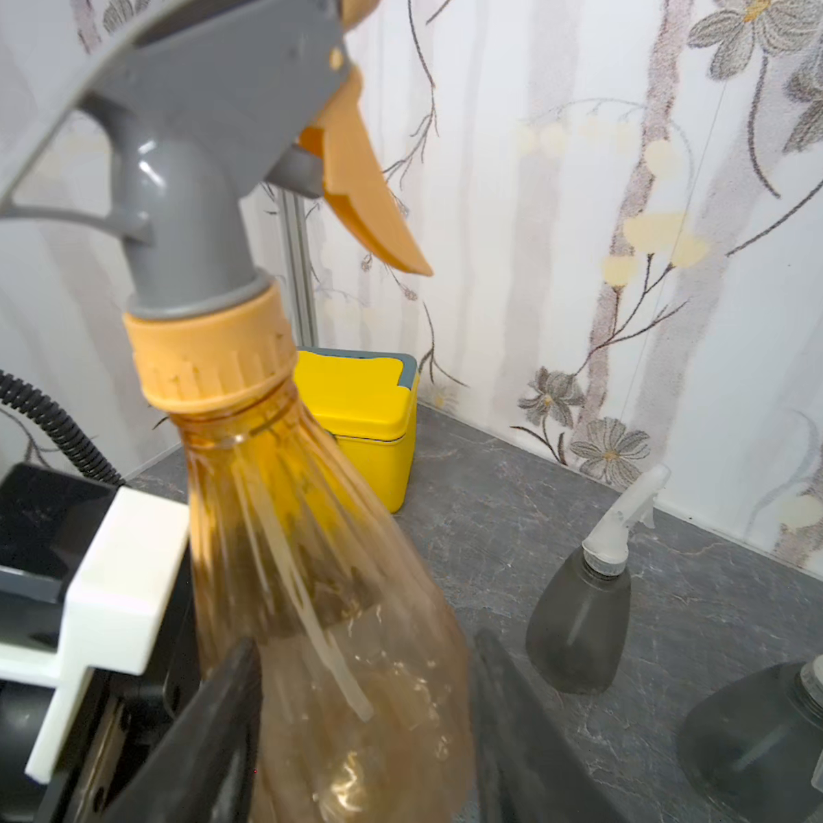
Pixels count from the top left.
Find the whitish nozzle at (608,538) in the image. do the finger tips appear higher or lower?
lower
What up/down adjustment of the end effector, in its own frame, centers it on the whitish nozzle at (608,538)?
down by 16.9 cm
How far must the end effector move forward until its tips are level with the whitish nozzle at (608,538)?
22.4 cm
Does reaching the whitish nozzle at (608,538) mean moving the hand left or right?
right
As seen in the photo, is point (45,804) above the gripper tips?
no
